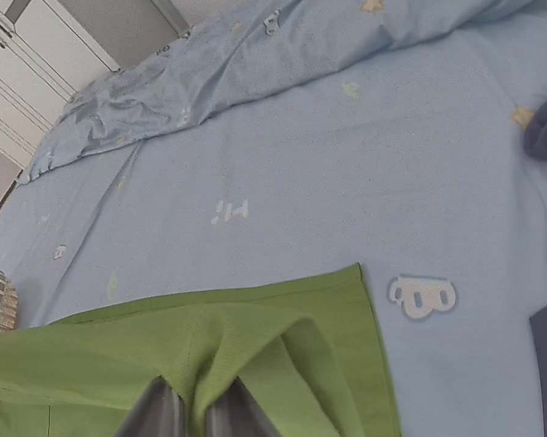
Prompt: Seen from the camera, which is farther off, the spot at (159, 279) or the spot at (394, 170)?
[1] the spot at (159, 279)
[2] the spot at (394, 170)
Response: [1] the spot at (159, 279)

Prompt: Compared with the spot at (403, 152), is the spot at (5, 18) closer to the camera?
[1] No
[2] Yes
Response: [1] No

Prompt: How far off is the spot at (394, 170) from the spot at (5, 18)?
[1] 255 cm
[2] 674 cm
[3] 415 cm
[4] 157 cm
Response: [4] 157 cm

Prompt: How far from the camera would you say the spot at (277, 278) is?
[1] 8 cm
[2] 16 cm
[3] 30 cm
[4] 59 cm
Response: [3] 30 cm

